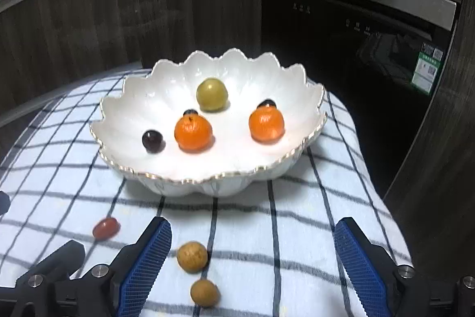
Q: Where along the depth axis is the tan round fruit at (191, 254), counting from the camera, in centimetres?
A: Roughly 19.0 cm from the viewpoint.
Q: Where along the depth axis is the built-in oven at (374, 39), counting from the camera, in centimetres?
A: Roughly 42.6 cm from the viewpoint.
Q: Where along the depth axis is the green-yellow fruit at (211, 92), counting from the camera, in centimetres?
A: Roughly 35.5 cm from the viewpoint.
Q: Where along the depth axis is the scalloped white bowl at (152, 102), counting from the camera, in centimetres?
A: Roughly 36.8 cm from the viewpoint.
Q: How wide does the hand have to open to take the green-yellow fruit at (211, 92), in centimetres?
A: Best guess: 4.7 cm.
